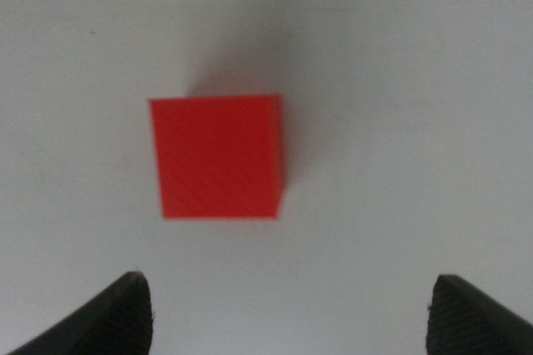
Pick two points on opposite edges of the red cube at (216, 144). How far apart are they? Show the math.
True span ≈ 4.8 cm
Edges: (215, 96), (220, 218)
Span in pixels = sqrt((220 - 215)^2 + (218 - 96)^2) = 122 px
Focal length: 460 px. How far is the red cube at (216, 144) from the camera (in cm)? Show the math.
Distance = focal length * true span / span in pixels = 460 * 4.8 / 122 = 18.1 cm
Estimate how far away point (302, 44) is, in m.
0.22
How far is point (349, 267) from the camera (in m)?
0.24
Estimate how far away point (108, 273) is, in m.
0.25
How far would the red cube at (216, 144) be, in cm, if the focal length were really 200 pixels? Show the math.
Distance = focal length * true span / span in pixels = 200 * 4.8 / 122 = 7.9 cm
